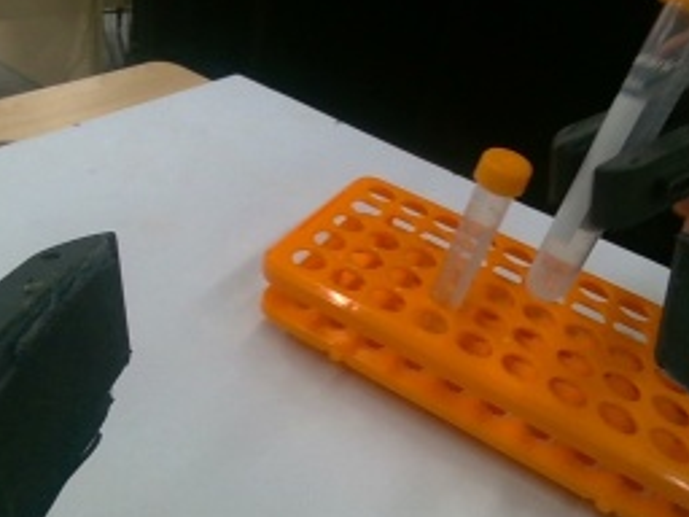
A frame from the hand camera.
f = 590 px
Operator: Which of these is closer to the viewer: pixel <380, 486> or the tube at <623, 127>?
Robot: the tube at <623, 127>
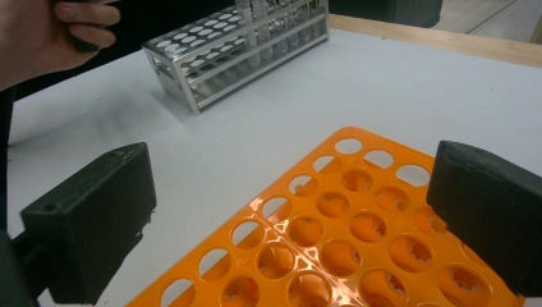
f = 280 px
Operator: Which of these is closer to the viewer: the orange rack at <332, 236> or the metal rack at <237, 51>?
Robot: the orange rack
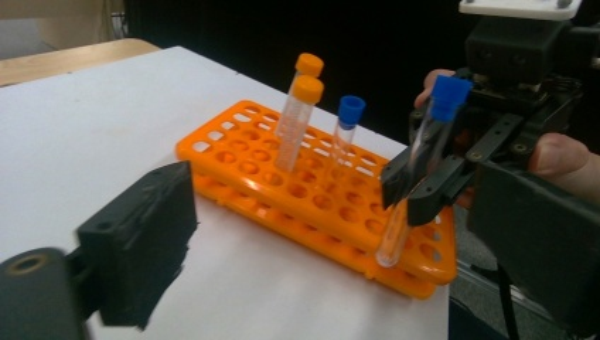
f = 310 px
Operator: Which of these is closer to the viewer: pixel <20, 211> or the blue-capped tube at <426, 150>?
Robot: the blue-capped tube at <426, 150>
